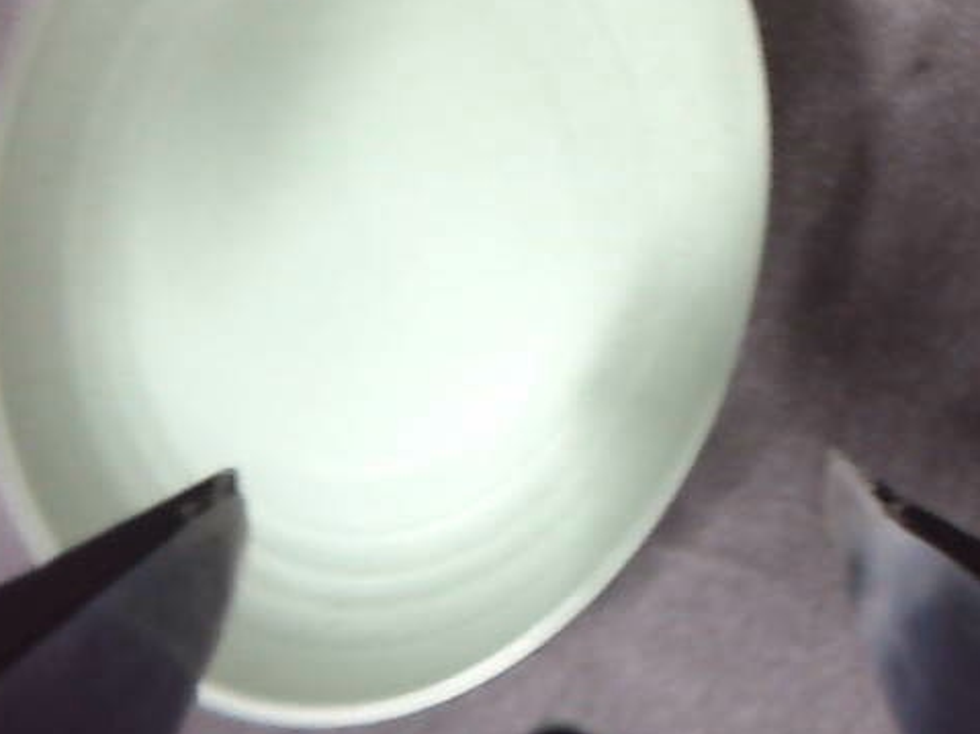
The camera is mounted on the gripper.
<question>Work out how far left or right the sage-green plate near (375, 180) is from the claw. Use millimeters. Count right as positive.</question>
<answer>-37</answer>
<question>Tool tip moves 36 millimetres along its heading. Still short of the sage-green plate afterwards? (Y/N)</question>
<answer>Y</answer>
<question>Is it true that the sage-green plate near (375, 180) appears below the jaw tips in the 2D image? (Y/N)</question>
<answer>N</answer>
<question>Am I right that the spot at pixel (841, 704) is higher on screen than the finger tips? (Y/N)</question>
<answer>N</answer>
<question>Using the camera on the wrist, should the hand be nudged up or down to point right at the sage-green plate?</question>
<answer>up</answer>
